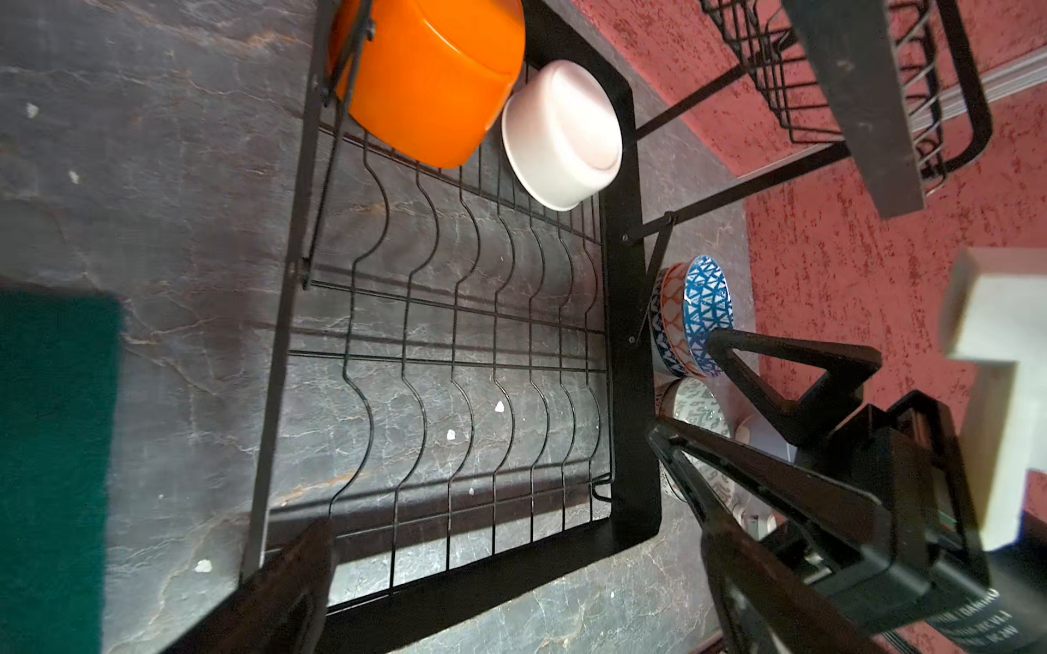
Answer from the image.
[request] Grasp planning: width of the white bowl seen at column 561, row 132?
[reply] 4.2 inches
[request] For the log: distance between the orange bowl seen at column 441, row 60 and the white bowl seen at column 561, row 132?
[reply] 4.4 inches
